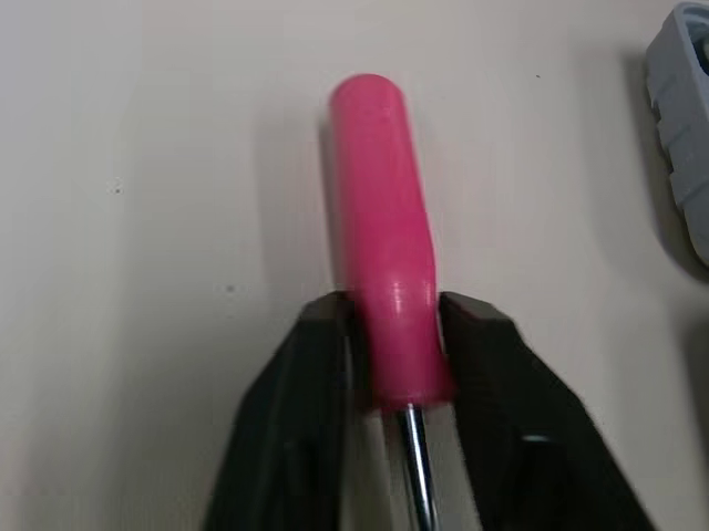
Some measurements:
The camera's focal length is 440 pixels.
How wide should I open the fingers to get around the handle in m? Number only. -> 0.020
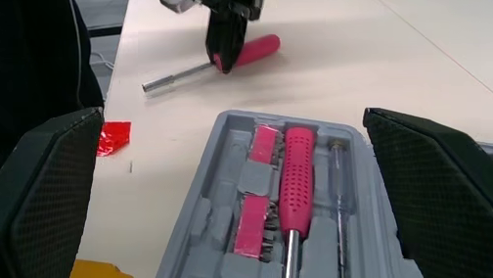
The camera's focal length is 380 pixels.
How wide should I open the fingers to get around the pink perforated handle @ <296, 179> in m? Number only. -> 0.022
